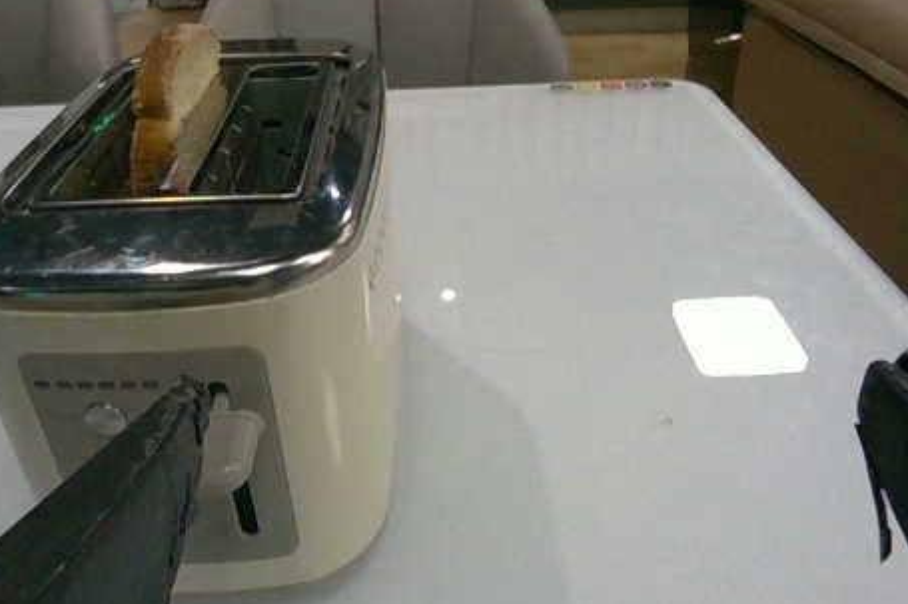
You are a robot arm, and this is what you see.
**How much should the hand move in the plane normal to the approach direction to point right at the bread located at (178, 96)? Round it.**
Left: 12 cm / down: 6 cm.

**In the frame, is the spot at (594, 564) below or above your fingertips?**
Below.

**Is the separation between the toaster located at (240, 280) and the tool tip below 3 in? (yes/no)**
No.

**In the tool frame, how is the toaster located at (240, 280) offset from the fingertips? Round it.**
Left: 7 cm / down: 8 cm / forward: 14 cm.

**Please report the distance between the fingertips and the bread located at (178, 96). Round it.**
~28 cm.

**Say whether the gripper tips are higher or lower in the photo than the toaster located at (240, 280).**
Lower.

